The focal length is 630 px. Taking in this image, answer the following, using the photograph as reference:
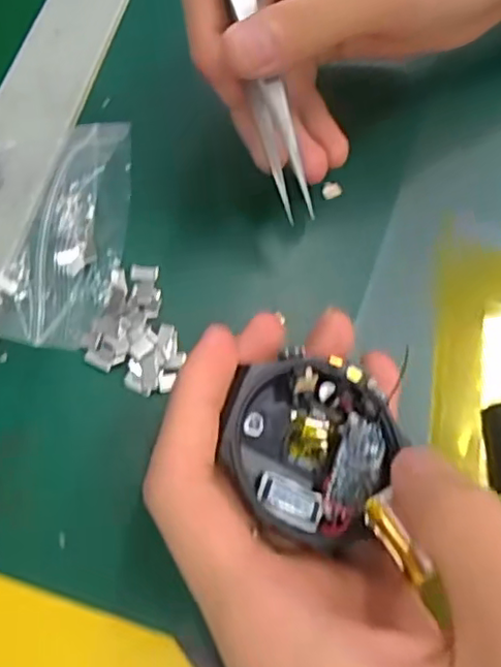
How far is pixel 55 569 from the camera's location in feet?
0.62

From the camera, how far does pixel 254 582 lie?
0.14 m

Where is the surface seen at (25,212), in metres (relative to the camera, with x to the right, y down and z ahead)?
(-0.089, -0.048, 0.233)

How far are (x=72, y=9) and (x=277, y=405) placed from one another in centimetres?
22.4

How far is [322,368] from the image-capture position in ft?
0.61

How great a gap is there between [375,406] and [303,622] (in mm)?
68

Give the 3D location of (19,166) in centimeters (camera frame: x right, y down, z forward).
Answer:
(-9.3, -6.7, 23.4)

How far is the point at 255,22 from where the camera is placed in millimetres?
195

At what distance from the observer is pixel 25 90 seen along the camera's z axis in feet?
0.84

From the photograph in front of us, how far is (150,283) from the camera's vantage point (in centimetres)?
22.8

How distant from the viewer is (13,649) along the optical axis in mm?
177

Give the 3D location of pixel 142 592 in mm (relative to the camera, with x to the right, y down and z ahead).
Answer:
(-34, 73, 192)

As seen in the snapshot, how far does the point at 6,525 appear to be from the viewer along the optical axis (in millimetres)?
192

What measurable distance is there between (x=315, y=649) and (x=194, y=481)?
0.141ft

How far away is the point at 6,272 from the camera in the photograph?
0.22 metres
